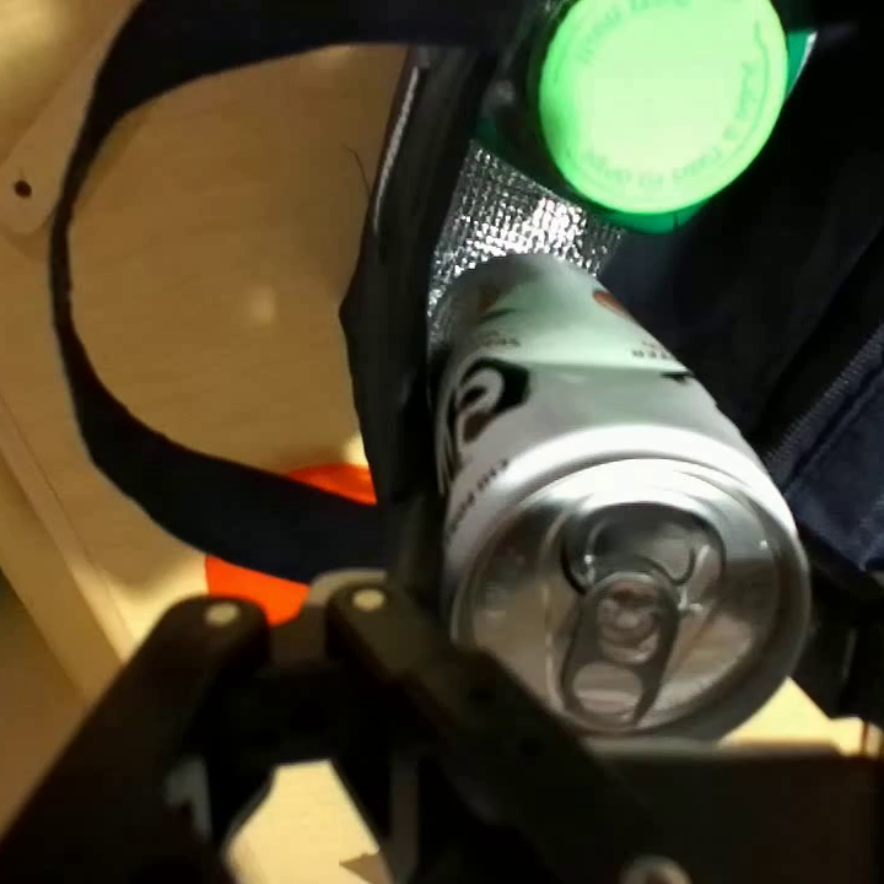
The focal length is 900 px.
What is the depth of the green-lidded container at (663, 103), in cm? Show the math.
Physical size ≈ 5.8 cm
Edge pixels: (538, 115), (779, 115)
Size in pixels = 779 − 538 = 241 px
Depth = focal length × physical size / size in pixels = 900 × 5.8 / 241 = 21.7 cm
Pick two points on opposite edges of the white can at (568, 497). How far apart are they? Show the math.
Physical size ≈ 5.2 cm
Edge pixels: (444, 501), (777, 491)
Size in pixels = √((777 − 444)² + (501 − 491)²) = 333 px
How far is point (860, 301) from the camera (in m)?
0.243
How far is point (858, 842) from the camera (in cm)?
8.3
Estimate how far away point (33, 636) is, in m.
0.797
